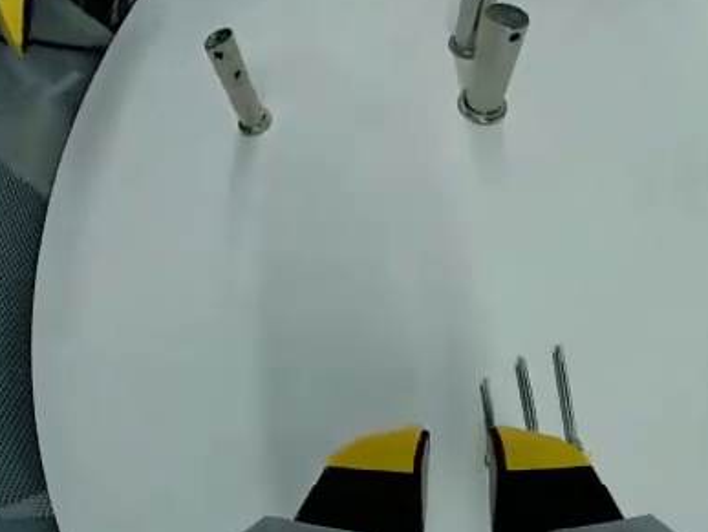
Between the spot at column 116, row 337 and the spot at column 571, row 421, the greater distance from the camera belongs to the spot at column 116, row 337.
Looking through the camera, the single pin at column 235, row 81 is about 160 millimetres away.
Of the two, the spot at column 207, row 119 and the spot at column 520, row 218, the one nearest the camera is the spot at column 520, row 218.
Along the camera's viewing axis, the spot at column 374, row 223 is 174 millimetres out.
